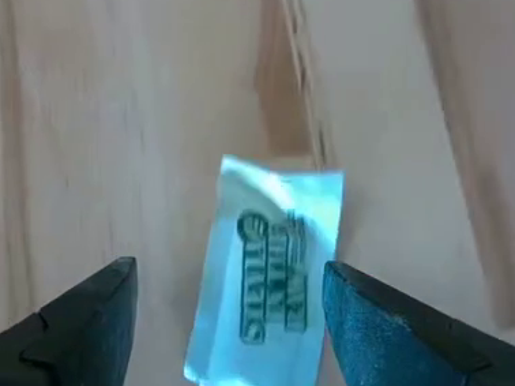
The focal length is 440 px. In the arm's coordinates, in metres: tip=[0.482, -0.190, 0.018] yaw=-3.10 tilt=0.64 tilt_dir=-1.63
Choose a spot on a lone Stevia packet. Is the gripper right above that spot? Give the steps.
Lone Stevia packet: pixel (269, 281)
Spot straight below the gripper: (233, 288)
Gap right in the image: about 0.009 m
Gap up in the image: about 0.003 m
Image right, in the arm's axes = (cos(yaw), sin(yaw)) = (cos(-3.10), sin(-3.10)) = (-0.999, -0.042)
Image up, in the arm's axes = (-sin(yaw), cos(yaw)) = (0.042, -0.999)
Move = gap right * image right + gap up * image up = 0.009 * (-0.999, -0.042) + 0.003 * (0.042, -0.999) = (-0.009, -0.003) m
Goal = tip + move = (0.482, -0.190) + (-0.009, -0.003) = (0.473, -0.193) m
Distance to move = sqrt((-0.009)^2 + (-0.003)^2) = 0.009 m
Lined up (within 0.02 m)? 0.009 < 0.02, so yes
